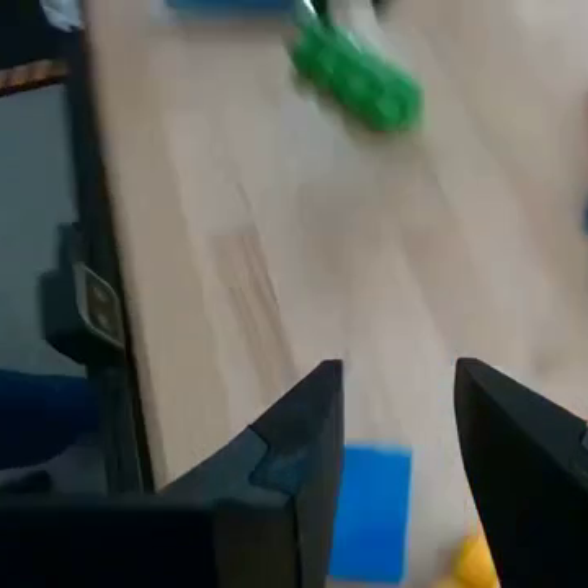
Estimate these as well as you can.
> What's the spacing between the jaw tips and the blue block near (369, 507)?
0.187 m
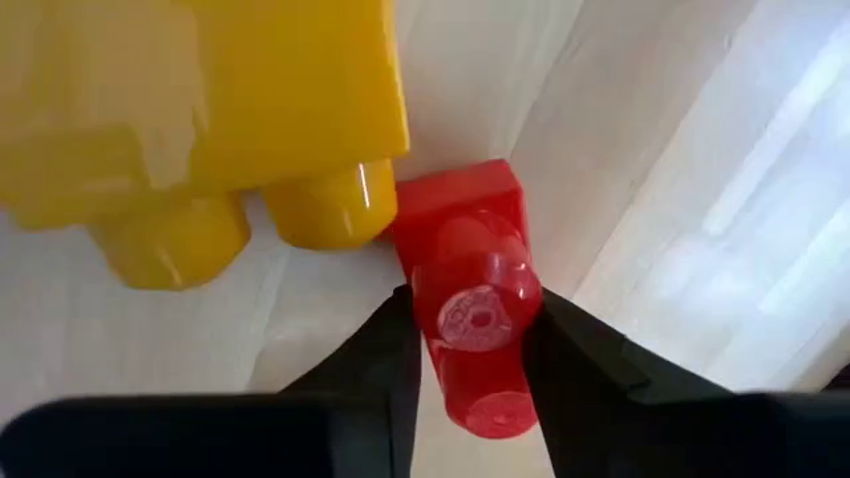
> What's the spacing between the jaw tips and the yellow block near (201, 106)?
0.076 m
